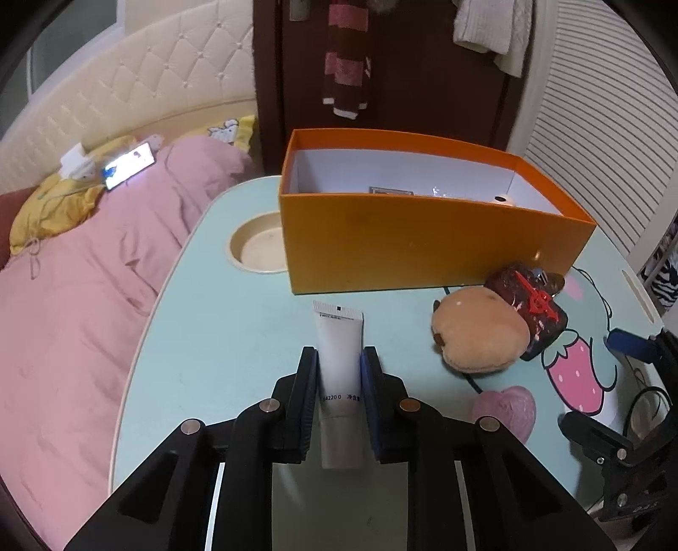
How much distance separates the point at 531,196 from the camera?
0.199 meters

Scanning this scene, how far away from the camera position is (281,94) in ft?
1.787

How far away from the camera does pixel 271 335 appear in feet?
0.450

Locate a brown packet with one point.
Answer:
(390, 191)

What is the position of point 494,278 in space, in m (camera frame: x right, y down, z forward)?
(0.095, -0.006, 0.138)

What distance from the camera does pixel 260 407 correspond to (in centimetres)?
7.7

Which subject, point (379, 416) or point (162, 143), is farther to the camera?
point (162, 143)

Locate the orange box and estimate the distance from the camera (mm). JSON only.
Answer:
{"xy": [424, 246], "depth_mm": 130}

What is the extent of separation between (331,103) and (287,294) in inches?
24.07

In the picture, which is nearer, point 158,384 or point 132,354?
point 158,384

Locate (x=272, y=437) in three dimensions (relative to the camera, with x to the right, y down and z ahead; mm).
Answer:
(-20, 45, 67)

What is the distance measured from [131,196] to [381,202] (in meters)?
0.578

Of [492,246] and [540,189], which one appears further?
[540,189]

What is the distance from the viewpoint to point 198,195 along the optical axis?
1.286ft

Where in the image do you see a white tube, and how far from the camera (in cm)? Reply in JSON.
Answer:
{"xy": [340, 365], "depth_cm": 11.0}

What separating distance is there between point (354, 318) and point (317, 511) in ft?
0.304

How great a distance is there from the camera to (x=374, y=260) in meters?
0.136

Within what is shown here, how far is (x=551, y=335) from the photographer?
108mm

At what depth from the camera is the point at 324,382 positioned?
4.32 inches

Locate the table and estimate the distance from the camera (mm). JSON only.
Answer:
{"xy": [204, 339], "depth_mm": 132}

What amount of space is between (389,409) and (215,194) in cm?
46.1
